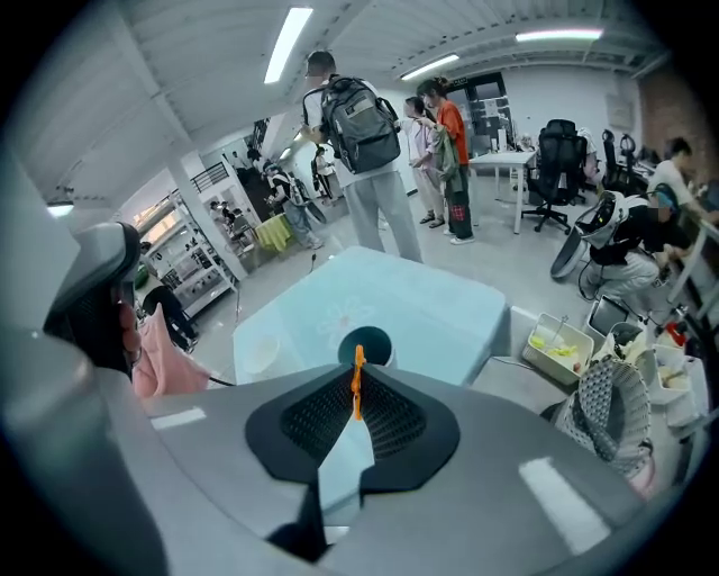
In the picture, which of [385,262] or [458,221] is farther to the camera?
[458,221]

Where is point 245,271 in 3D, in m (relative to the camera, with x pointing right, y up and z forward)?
(-2.390, 0.235, 3.142)

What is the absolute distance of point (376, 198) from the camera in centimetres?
98.8

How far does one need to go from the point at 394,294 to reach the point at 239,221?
5.143m

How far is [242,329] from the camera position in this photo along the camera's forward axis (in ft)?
1.841

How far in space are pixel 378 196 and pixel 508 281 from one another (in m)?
1.173

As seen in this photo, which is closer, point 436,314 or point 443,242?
point 436,314

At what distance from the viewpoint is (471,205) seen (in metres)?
1.643

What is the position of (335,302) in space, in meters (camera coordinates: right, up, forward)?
(-0.075, -0.058, 0.510)

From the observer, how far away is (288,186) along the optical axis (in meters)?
2.224

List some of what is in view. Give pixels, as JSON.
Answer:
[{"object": "star stick", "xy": [357, 394]}, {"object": "dark cup", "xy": [366, 341]}]

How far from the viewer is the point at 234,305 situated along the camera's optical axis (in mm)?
2311

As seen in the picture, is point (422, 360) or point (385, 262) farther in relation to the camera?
point (385, 262)

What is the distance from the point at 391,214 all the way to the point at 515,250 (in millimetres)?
1311

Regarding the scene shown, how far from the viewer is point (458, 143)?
109.5cm

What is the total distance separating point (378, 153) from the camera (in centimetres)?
72.7

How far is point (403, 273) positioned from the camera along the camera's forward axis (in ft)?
1.650

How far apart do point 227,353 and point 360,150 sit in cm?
223.1
